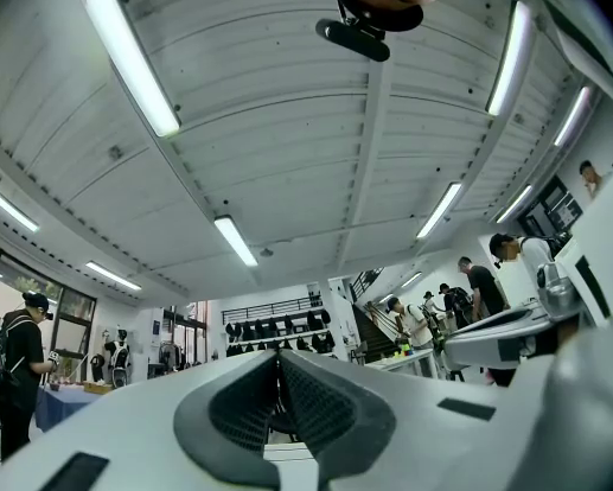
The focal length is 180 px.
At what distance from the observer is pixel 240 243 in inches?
87.31

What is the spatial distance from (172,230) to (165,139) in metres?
1.415

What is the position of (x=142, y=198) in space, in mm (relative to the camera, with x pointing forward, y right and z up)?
(1589, -1906, 618)

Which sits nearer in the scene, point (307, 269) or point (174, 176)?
point (174, 176)

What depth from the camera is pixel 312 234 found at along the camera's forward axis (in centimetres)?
295.6

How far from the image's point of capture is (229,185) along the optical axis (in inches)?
74.31

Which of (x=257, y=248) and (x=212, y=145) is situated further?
(x=257, y=248)

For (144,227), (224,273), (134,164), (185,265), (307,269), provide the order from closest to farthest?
(134,164) < (144,227) < (185,265) < (224,273) < (307,269)

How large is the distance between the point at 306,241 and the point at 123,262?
329.7 centimetres

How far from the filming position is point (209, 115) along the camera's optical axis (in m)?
1.229

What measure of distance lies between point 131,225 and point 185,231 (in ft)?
2.697

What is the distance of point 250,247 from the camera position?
295.7cm

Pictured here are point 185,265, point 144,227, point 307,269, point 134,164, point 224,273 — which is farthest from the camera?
point 307,269

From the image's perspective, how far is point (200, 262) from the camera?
2.989 m

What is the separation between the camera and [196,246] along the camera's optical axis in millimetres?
2574

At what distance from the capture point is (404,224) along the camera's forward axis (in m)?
3.432

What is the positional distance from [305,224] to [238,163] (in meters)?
1.404

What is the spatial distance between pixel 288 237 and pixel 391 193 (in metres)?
1.757

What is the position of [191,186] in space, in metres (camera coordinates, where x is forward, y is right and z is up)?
(1.598, -1.168, 0.642)

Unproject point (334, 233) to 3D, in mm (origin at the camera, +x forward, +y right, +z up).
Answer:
(2906, 458, 202)

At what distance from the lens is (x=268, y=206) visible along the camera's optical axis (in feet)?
7.635

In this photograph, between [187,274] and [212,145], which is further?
[187,274]

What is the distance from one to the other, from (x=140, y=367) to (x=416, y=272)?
8437mm
